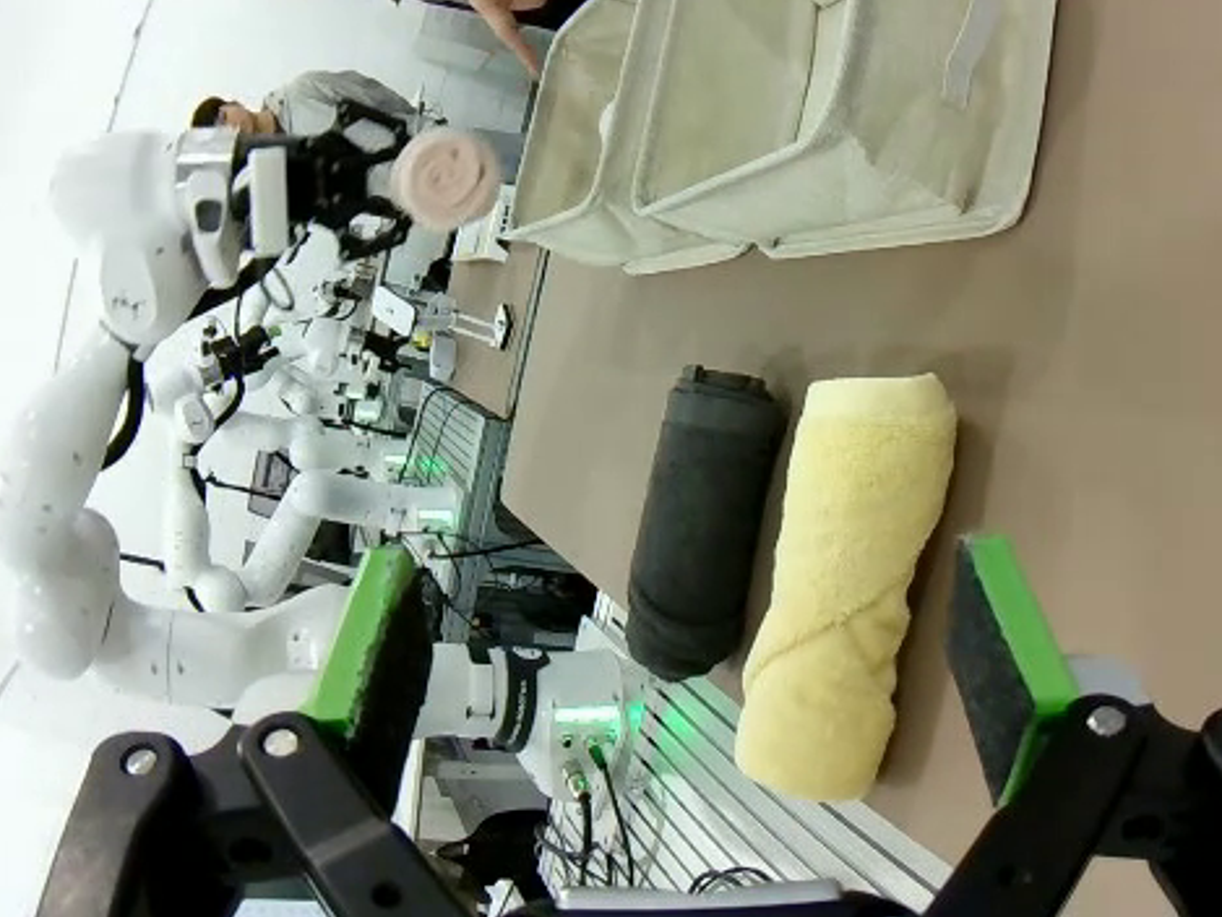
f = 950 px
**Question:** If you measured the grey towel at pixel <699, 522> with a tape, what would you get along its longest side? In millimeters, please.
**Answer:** 213 mm.

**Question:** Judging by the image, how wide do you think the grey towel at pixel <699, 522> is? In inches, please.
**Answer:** 3.1 in.

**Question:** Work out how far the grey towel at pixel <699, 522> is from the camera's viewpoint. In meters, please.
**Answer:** 0.595 m.

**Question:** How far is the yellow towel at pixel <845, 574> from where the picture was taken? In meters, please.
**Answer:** 0.440 m.

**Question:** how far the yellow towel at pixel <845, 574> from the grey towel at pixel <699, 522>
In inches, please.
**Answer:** 6.7 in.

